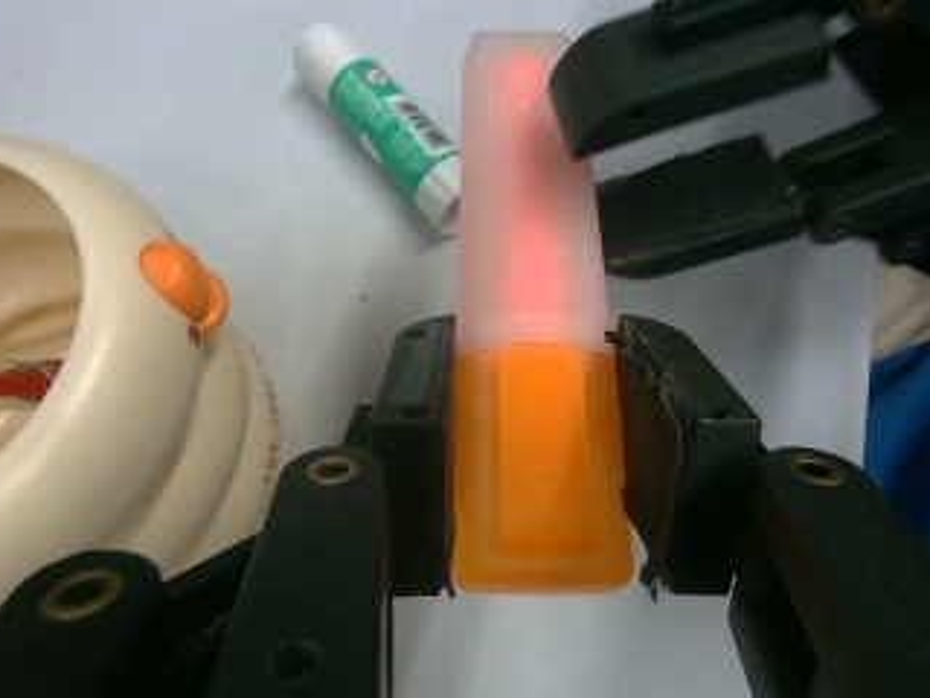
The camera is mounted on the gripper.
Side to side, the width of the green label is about 2.3 centimetres.
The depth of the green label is 22.7 centimetres.
